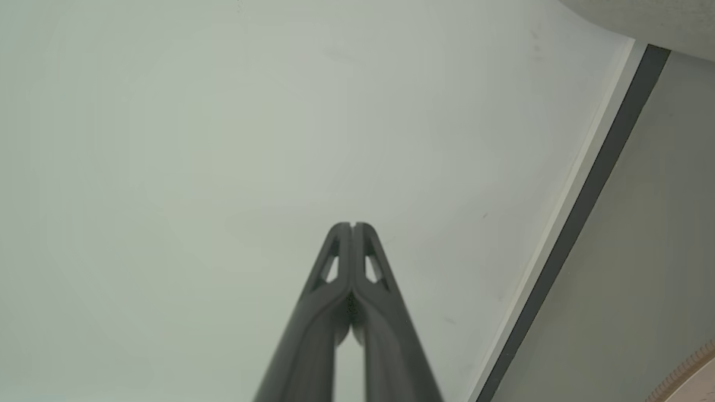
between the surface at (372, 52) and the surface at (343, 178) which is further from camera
surface at (343, 178)
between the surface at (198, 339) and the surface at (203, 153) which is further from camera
surface at (198, 339)
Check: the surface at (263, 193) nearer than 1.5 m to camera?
Yep.
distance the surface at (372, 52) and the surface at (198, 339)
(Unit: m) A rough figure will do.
0.69
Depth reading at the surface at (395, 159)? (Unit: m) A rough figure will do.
0.61
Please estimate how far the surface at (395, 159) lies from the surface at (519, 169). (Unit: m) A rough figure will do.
0.21
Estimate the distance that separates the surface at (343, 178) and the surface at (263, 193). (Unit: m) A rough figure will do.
0.14
